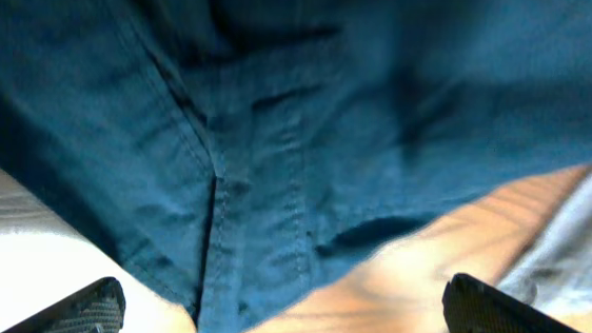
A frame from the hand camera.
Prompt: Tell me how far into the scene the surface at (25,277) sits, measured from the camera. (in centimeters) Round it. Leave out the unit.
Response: 9

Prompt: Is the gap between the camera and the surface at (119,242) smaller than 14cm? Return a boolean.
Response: True

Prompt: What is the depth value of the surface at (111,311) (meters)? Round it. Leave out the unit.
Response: 0.09

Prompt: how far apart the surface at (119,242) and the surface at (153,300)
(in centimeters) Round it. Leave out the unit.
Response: 3

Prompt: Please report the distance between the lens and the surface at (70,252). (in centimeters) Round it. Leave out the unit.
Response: 9

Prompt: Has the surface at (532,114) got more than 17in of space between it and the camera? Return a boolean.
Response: False

